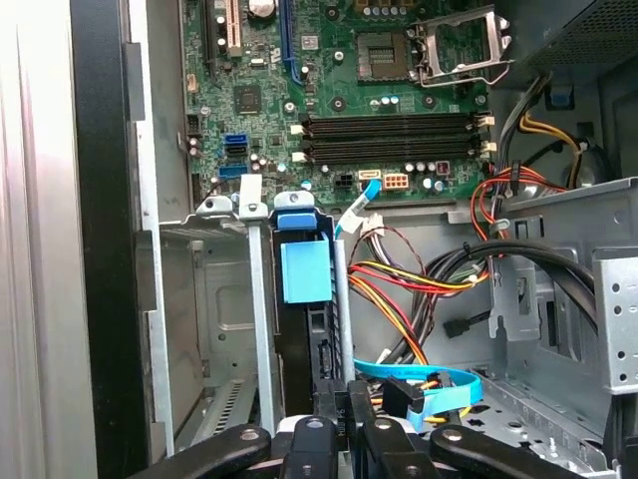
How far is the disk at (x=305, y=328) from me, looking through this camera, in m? Approx. 0.174 meters.
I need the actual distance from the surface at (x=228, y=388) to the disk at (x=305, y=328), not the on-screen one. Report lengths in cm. Approx. 14.7 centimeters.
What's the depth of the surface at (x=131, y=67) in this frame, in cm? Approx. 15.6 centimeters.
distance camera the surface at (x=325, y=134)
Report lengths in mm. Approx. 306 millimeters.
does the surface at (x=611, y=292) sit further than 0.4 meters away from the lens No.
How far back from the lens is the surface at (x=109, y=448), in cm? Approx. 14.7 centimeters.
